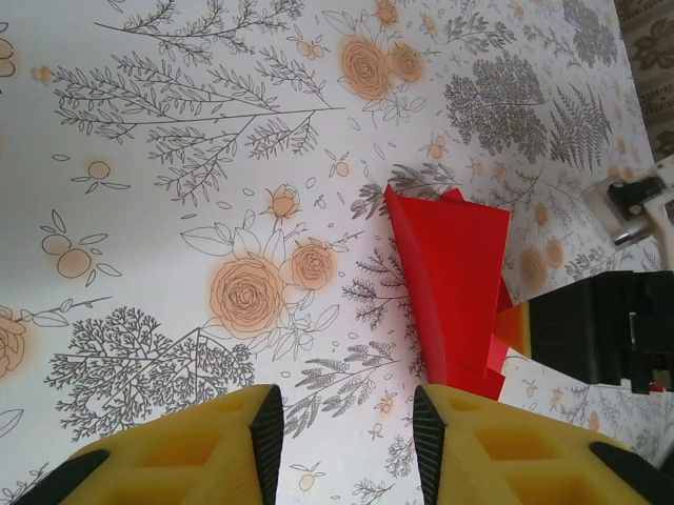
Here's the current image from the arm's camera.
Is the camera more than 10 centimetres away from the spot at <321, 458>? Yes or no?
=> yes
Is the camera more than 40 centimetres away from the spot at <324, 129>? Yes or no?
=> no
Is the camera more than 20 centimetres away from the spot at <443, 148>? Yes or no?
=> yes
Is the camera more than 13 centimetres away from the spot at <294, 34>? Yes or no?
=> yes
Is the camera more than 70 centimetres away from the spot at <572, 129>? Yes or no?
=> no
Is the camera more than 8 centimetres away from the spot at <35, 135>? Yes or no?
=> yes
